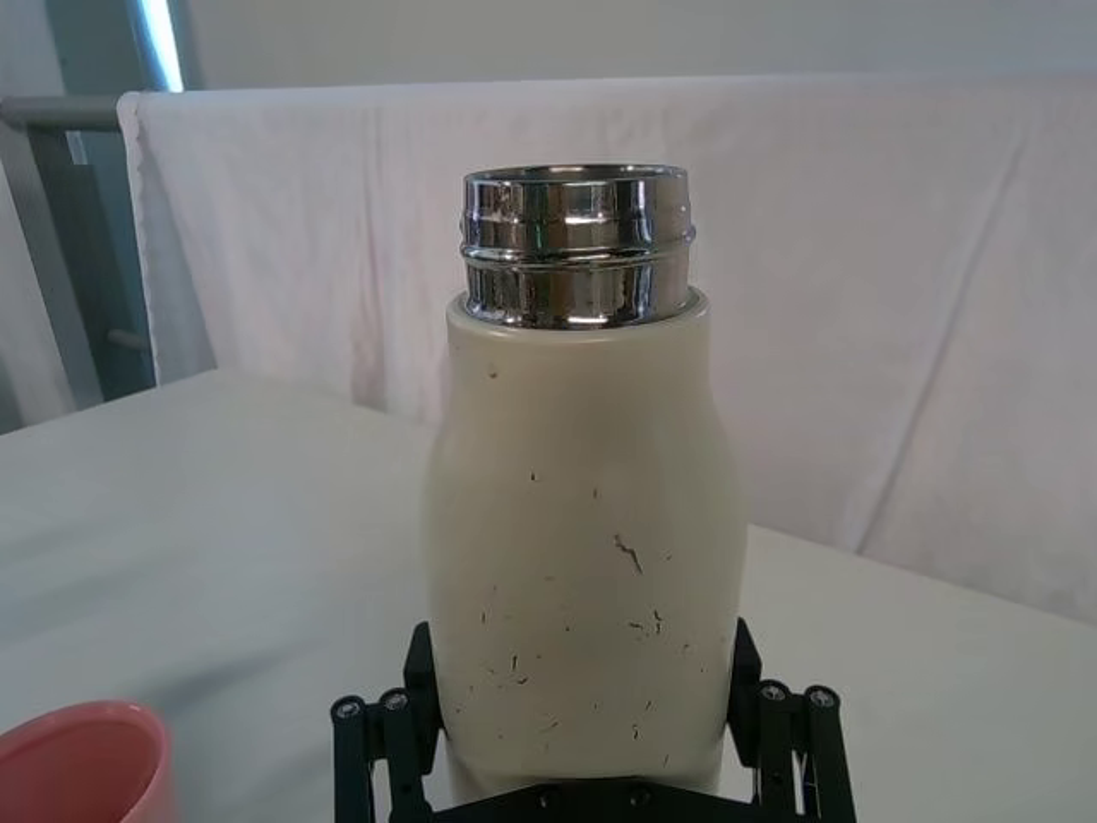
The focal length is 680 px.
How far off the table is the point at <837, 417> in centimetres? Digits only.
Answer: 7.9
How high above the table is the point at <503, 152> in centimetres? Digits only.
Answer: 25.2
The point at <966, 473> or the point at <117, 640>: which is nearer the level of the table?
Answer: point at <117, 640>
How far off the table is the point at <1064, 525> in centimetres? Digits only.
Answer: 3.7
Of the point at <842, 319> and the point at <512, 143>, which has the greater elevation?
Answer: point at <512, 143>
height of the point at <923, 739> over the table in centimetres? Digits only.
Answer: 0.0
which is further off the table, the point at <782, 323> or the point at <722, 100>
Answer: point at <722, 100>
